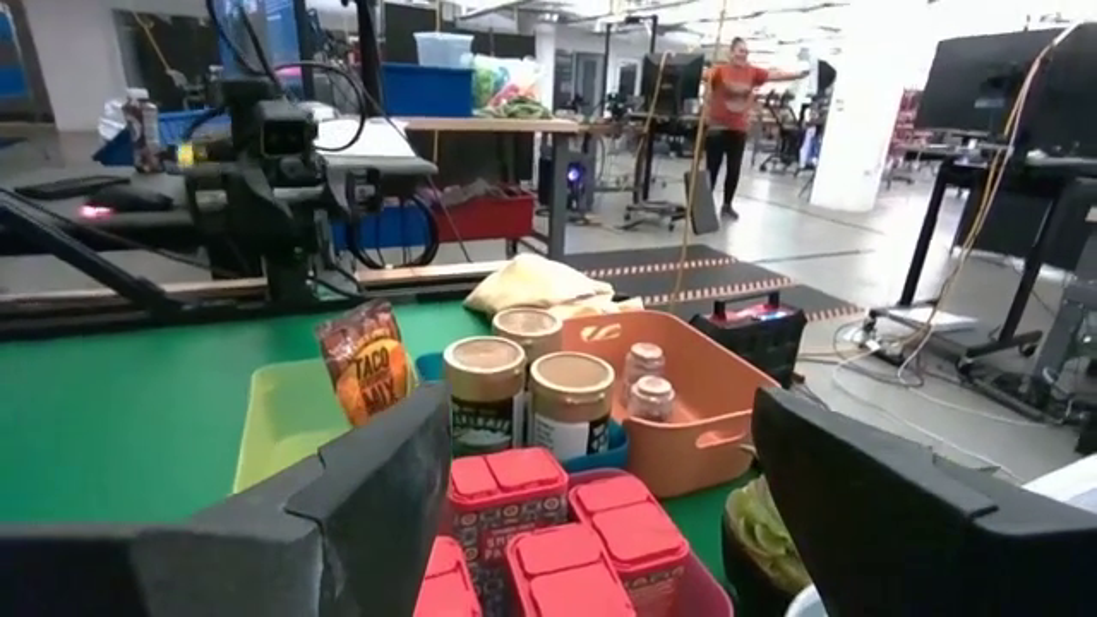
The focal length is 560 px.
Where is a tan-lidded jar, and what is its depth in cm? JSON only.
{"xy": [573, 376], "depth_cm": 39.0}
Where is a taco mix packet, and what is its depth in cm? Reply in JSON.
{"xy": [364, 350], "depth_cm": 45.4}
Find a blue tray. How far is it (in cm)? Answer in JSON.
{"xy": [611, 460], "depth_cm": 38.7}
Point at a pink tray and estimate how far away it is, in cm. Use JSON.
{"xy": [703, 583], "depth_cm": 28.7}
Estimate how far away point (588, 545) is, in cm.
27.2
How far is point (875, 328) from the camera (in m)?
3.33
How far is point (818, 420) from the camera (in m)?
0.09
